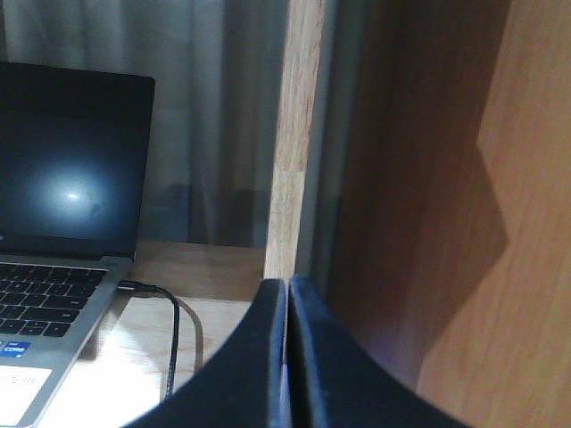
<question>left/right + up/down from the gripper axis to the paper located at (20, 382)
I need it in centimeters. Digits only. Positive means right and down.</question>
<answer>[-19, 17]</answer>
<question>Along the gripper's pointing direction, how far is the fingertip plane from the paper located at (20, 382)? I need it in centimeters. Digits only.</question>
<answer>15</answer>
